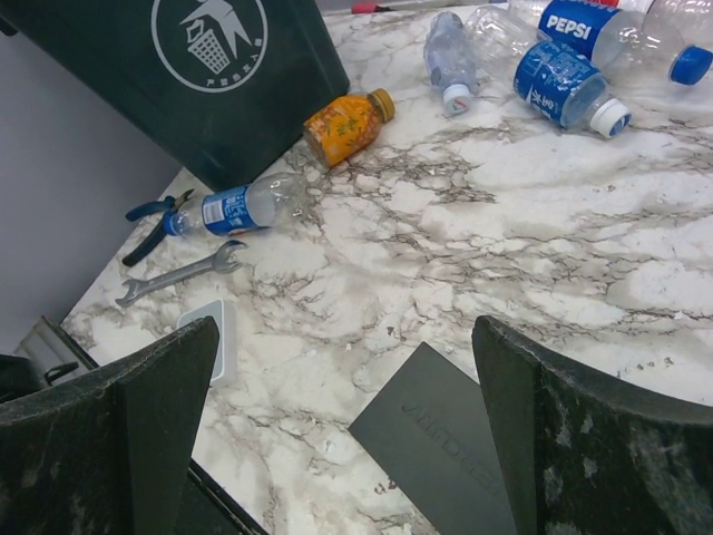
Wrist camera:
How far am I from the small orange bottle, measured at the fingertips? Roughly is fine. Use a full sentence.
The gap between the jaw tips and the small orange bottle is about 438 millimeters.
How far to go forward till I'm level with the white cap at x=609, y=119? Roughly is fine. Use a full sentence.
To be level with the white cap at x=609, y=119, the gripper must still advance 287 millimeters.
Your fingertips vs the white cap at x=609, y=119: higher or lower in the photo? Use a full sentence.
The fingertips are lower in the photo.
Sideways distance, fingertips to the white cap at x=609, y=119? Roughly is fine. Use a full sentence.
The horizontal offset in the image from the tool tip to the white cap at x=609, y=119 is 242 millimeters to the right.
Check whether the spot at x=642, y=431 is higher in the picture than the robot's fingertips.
No.
